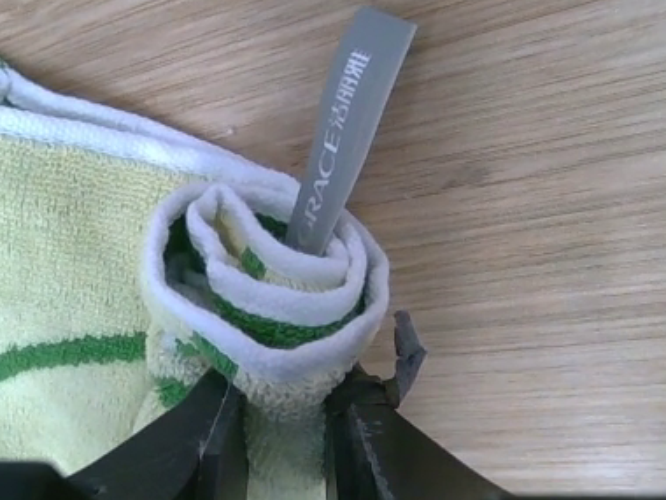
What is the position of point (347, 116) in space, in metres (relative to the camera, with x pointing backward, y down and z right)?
(-0.132, -0.025, 0.003)

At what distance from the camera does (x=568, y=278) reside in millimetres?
142

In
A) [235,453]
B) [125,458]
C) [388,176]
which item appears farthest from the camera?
[388,176]

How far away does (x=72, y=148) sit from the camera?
149mm

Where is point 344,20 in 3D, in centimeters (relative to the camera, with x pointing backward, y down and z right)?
(-13.0, -4.3, 0.2)

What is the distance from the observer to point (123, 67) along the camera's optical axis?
148mm

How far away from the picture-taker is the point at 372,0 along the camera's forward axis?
12.7 cm

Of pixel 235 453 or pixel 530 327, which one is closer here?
pixel 235 453

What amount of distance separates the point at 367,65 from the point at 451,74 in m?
0.02

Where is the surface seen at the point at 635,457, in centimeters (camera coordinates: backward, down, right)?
(-15.8, 4.8, 7.0)

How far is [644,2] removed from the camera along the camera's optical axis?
11.6 centimetres

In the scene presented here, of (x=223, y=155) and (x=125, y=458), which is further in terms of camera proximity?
(x=223, y=155)

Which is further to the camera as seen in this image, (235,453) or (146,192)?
(146,192)

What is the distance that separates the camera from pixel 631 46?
11.9 cm

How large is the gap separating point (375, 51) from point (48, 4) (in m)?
0.07

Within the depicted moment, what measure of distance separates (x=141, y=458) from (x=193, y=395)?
0.090 ft

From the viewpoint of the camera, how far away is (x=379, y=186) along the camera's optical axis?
144 millimetres

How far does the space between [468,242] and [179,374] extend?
0.227 ft

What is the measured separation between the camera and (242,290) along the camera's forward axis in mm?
125

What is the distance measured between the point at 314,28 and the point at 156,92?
39 millimetres

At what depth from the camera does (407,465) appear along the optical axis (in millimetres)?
87

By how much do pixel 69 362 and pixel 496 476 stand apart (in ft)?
0.37

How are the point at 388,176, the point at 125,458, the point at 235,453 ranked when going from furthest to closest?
the point at 388,176 > the point at 235,453 > the point at 125,458
